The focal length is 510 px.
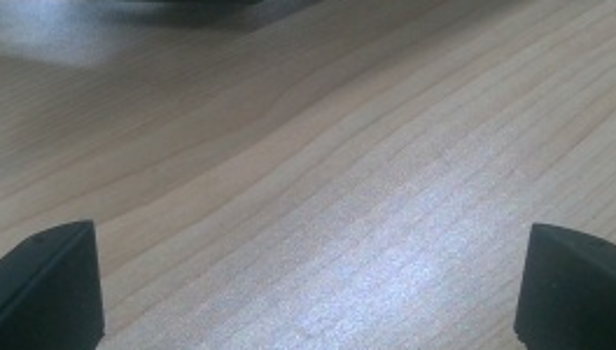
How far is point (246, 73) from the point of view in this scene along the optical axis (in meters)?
0.184

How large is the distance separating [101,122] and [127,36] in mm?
49

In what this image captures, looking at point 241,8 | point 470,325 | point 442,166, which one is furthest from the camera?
point 241,8

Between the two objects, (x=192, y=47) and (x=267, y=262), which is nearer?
(x=267, y=262)

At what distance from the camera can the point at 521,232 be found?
5.56 inches

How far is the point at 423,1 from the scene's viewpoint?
217mm

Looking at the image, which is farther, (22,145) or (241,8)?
(241,8)

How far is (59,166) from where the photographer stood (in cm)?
15.3

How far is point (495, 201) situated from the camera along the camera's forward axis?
0.148m

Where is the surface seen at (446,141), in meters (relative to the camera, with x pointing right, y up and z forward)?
(0.043, 0.010, 0.164)

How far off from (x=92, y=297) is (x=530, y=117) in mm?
145

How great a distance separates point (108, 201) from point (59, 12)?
4.29 inches

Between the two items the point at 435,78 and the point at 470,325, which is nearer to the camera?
the point at 470,325

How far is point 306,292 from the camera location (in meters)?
0.127

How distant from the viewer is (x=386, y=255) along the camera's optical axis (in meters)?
0.135

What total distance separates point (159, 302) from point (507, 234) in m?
0.094

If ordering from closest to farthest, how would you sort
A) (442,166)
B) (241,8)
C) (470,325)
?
(470,325)
(442,166)
(241,8)

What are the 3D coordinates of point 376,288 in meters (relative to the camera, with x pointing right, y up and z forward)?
(0.017, -0.029, 0.128)

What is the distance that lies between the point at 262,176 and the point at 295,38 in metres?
0.071

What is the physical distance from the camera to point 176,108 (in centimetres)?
17.2

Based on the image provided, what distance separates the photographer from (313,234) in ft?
0.456

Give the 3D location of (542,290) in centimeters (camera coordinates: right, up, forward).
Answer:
(4.1, -2.0, 9.1)
